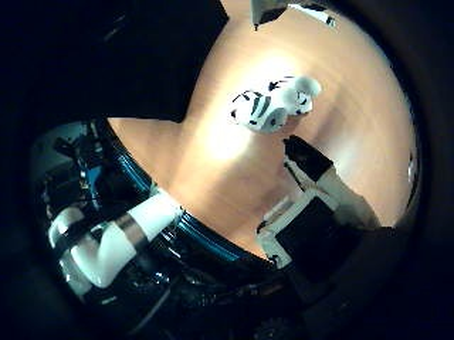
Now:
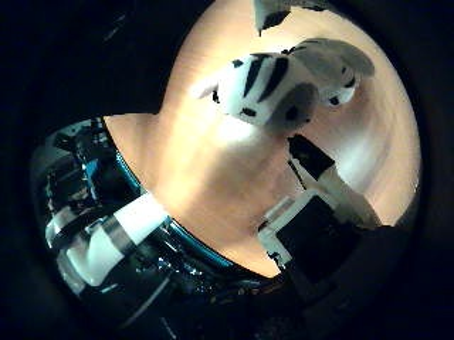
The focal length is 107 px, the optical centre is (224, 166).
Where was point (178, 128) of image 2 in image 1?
[199, 134]
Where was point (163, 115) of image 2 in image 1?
[186, 123]
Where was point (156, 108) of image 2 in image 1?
[180, 117]
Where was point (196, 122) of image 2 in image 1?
[214, 130]
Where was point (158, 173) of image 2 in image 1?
[176, 171]
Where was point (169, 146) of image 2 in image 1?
[190, 148]
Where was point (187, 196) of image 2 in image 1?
[204, 187]
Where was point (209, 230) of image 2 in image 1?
[221, 217]
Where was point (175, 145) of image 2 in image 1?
[196, 146]
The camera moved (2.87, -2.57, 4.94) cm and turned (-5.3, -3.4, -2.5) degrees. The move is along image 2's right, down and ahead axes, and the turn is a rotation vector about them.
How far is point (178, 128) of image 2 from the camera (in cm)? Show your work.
Same point in image 1: (199, 134)
Lens distortion: too large to triangulate
Depth ≈ 12.5 cm
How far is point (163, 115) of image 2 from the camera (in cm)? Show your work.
Same point in image 1: (186, 123)
Lens distortion: too large to triangulate
Depth ≈ 12.7 cm
